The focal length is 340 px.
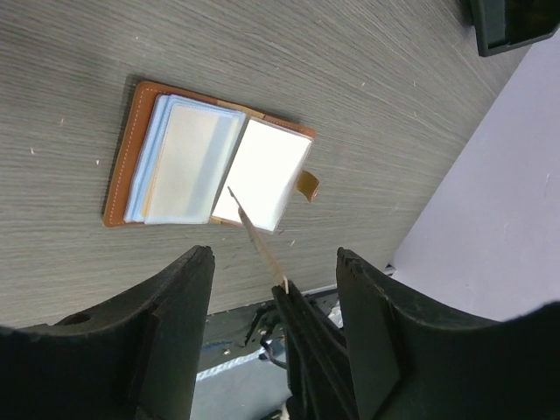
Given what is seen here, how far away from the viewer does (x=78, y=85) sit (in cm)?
18.3

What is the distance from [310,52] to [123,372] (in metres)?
0.27

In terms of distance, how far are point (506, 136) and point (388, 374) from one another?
0.66 meters

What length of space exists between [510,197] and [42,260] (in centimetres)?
67.1

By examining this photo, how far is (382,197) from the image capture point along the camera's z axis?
1.668ft

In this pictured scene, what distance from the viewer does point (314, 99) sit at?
0.30 meters

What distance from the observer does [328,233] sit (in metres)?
0.46

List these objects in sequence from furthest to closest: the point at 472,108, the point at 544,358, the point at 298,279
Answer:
the point at 472,108 → the point at 298,279 → the point at 544,358

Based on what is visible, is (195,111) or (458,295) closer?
(195,111)

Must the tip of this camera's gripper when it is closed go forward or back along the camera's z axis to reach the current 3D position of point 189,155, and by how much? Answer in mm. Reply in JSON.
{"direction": "forward", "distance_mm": 92}

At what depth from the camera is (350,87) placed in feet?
1.07

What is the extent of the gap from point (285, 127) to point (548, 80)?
0.54 meters

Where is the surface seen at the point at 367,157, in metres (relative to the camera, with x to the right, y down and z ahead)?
(0.105, -0.066, 0.416)

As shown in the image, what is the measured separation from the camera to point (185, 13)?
19.8 cm

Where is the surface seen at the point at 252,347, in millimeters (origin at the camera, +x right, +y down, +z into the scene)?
(-41, 197, 498)

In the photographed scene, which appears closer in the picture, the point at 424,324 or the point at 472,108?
the point at 424,324

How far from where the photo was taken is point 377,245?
0.61m

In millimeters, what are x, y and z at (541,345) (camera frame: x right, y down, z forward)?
(29, 15, 38)

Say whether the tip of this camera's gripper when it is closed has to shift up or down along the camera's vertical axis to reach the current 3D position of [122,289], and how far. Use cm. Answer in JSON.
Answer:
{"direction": "down", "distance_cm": 4.6}

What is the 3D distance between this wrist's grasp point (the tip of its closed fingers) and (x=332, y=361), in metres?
0.07

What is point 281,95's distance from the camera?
27.8 cm

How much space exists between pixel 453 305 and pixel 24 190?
695mm

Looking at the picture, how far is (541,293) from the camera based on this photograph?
0.57 metres

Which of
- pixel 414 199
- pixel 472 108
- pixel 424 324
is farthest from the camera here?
pixel 414 199

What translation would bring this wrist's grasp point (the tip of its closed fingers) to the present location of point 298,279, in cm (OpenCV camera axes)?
(2.9, 7.7, 33.4)

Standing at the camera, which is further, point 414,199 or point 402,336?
point 414,199

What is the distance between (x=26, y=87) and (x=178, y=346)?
15.9 centimetres
